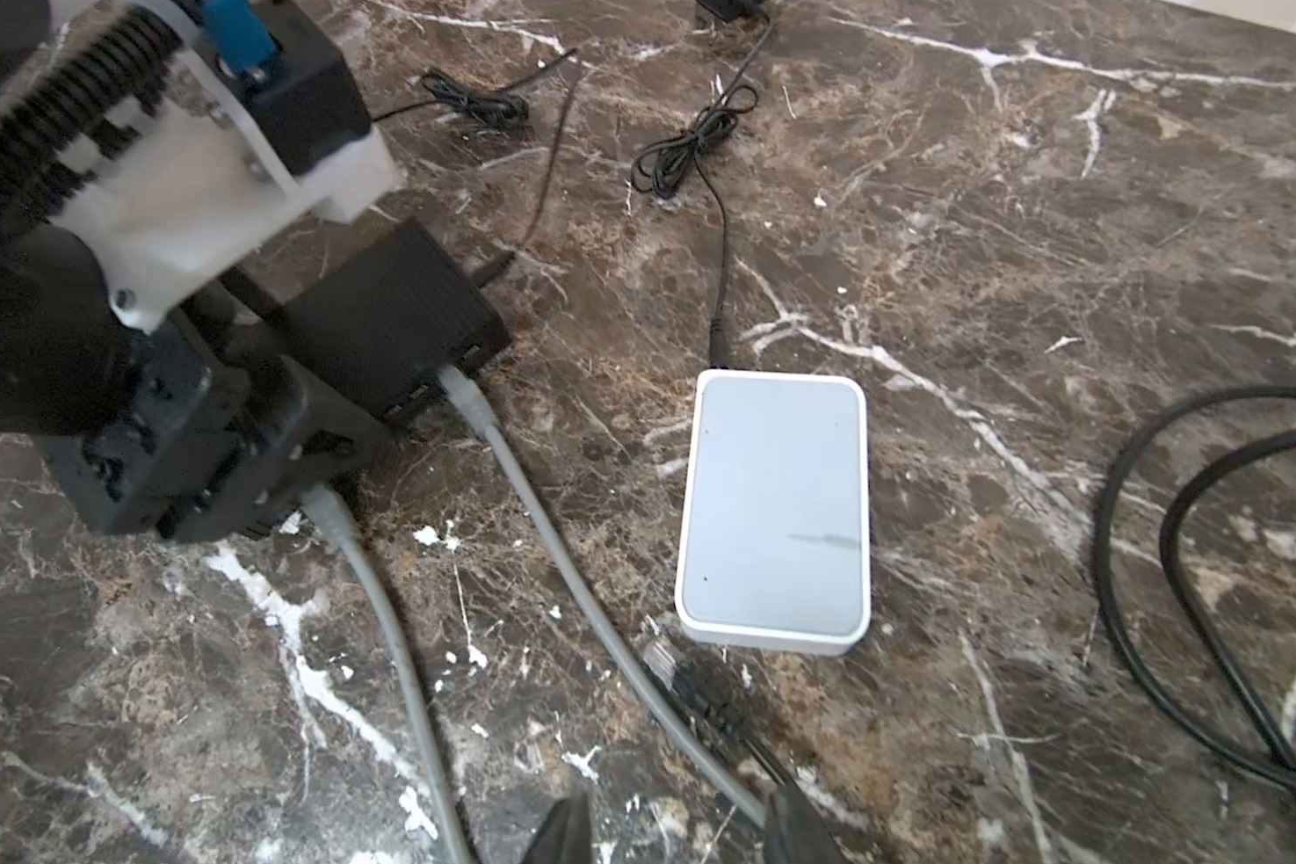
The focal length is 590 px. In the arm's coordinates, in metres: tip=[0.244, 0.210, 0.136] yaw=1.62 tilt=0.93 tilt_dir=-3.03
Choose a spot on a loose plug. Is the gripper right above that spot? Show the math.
Loose plug: pixel (663, 658)
Spot straight below the gripper: (704, 810)
Gap right in the picture ≈ -0.013 m
Gap up in the picture ≈ 0.046 m
Picture right, in the arm's axes = (cos(yaw), sin(yaw)) = (cos(1.62), sin(1.62)) = (-0.049, 0.999)
Picture up, in the arm's axes = (-sin(yaw), cos(yaw)) = (-0.999, -0.049)
Move = gap right * picture right + gap up * picture up = -0.013 * (-0.049, 0.999) + 0.046 * (-0.999, -0.049) = (-0.045, -0.015) m
Goal = tip + move = (0.244, 0.210) + (-0.045, -0.015) = (0.199, 0.195) m
Length of the move = sqrt((-0.045)^2 + (-0.015)^2) = 0.047 m
Lined up (within 0.02 m)? 0.047 >= 0.02, so no
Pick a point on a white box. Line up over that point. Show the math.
White box: pixel (778, 502)
Spot straight below the gripper: (704, 810)
Gap right in the picture ≈ 0.032 m
Gap up in the picture ≈ 0.098 m
Picture right, in the arm's axes = (cos(yaw), sin(yaw)) = (cos(1.62), sin(1.62)) = (-0.049, 0.999)
Picture up, in the arm's axes = (-sin(yaw), cos(yaw)) = (-0.999, -0.049)
Move = gap right * picture right + gap up * picture up = 0.032 * (-0.049, 0.999) + 0.098 * (-0.999, -0.049) = (-0.099, 0.027) m
Goal = tip + move = (0.244, 0.210) + (-0.099, 0.027) = (0.145, 0.237) m
Length of the move = sqrt((-0.099)^2 + 0.027^2) = 0.103 m
Lined up to begin with (within 0.02 m)? 0.103 >= 0.02, so no
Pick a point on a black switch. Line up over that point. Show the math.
Black switch: pixel (393, 315)
Spot straight below the gripper: (704, 810)
Gap right in the picture ≈ -0.134 m
Gap up in the picture ≈ 0.186 m
Picture right, in the arm's axes = (cos(yaw), sin(yaw)) = (cos(1.62), sin(1.62)) = (-0.049, 0.999)
Picture up, in the arm's axes = (-sin(yaw), cos(yaw)) = (-0.999, -0.049)
Move = gap right * picture right + gap up * picture up = -0.134 * (-0.049, 0.999) + 0.186 * (-0.999, -0.049) = (-0.179, -0.143) m
Goal = tip + move = (0.244, 0.210) + (-0.179, -0.143) = (0.065, 0.067) m
Length of the move = sqrt((-0.179)^2 + (-0.143)^2) = 0.229 m
Lined up to begin with (within 0.02 m)? 0.229 >= 0.02, so no
